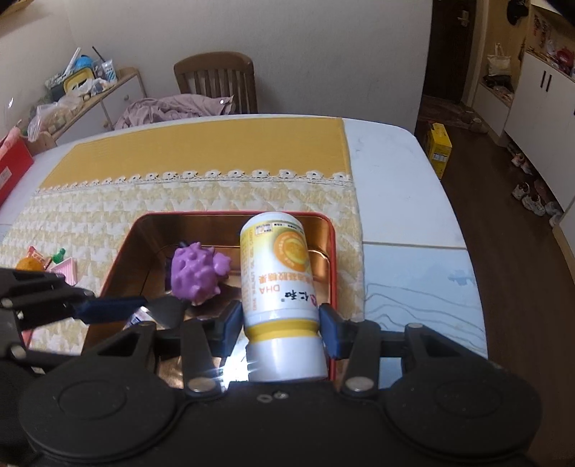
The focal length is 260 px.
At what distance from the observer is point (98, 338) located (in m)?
0.169

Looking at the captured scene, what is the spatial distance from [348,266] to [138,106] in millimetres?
1063

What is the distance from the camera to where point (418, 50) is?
30.09 inches

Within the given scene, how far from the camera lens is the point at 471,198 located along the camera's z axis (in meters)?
1.296

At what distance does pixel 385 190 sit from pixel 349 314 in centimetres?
17.4

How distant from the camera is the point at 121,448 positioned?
0.031 meters

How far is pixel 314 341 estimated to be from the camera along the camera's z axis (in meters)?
0.119

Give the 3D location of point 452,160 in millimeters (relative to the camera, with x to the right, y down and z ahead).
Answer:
(1189, -593, 1525)

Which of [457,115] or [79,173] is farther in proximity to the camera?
[457,115]

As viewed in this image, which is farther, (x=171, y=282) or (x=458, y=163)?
(x=458, y=163)

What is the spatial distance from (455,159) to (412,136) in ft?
5.155

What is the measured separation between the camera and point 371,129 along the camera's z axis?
1.337 ft

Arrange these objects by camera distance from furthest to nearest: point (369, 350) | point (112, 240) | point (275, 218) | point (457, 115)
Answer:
point (457, 115) → point (112, 240) → point (275, 218) → point (369, 350)

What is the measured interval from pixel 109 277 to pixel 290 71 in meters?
1.071

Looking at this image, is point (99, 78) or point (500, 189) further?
point (500, 189)

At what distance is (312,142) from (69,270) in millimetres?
395

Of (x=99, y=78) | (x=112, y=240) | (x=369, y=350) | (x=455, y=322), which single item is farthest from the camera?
(x=99, y=78)

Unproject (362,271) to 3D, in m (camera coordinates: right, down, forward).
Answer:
(0.077, 0.025, 0.249)

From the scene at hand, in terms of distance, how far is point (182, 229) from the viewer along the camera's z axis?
0.798 ft

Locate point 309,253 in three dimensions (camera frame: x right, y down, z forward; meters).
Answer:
(0.026, 0.007, 0.253)

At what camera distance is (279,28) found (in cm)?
78.9

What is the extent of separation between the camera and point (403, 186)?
0.319m

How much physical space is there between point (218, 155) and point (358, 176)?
0.209 meters
